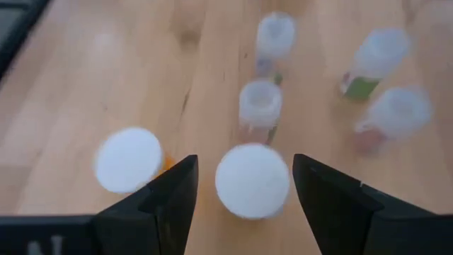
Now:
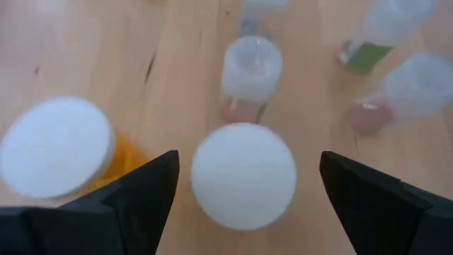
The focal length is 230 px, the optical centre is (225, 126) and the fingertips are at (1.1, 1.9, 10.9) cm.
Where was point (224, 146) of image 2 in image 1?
[238, 160]
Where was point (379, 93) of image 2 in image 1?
[369, 119]
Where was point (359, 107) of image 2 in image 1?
[357, 130]
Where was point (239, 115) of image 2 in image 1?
[254, 138]
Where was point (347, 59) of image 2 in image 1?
[345, 90]
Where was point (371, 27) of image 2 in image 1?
[361, 65]
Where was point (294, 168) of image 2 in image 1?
[288, 178]
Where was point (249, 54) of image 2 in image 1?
[258, 93]
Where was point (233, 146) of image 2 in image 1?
[245, 160]
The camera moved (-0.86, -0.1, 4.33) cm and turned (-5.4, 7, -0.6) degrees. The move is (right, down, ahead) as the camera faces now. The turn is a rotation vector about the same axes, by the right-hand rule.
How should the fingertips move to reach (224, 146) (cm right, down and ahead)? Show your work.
Match in image 1: (238, 160)
Lens distortion: small
With the camera's turn undone = (238, 160) rotated by (5.4, -7, 0.6) degrees = (210, 138)
Disparity in x = 210 - 224 = -14 px
Pixels from centre = 210 - 225 = -15 px
Depth = (focal length × move right - pixels from centre × move ahead) / disparity = (230 × (-0.86) - (-15) × 4.33) / (-14) = (-197.8 - (-64.95)) / (-14) = -132.85 / (-14) = 9.5 cm
Right of the camera = (x - centre x) × depth / focal length = (224 - 225) × 9.5 / 230 = 0.0 cm
Down from the camera = (y - centre y) × depth / focal length = (146 - 126) × 9.5 / 230 = 0.8 cm
Offset = (right, down, depth) - fingertips = (0.0, 0.8, 9.5) - (1.1, 1.9, 10.9) = (-1.1, -1.1, -1.4) cm
Would closing now pinch that exact spot? maybe
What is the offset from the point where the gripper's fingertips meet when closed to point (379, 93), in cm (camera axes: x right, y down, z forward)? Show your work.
Match in image 1: (369, 119)
Lens distortion: small
With the camera's turn undone = (369, 119) rotated by (5.4, -7, 0.6) degrees = (333, 100)
Disparity in x = 333 - 379 = -46 px
Pixels from centre = 333 - 225 = 108 px
Depth = (focal length × move right - pixels from centre × move ahead) / disparity = (230 × (-0.86) - 108 × 4.33) / (-46) = (-197.8 - 467.64) / (-46) = -665.44 / (-46) = 14.5 cm
Right of the camera ≈ 9.9 cm
Down from the camera ≈ -2.2 cm
Offset = (right, down, depth) - fingertips = (9.9, -2.2, 14.5) - (1.1, 1.9, 10.9) = (8.8, -4.1, 3.6) cm
Would closing now pinch that exact spot? no
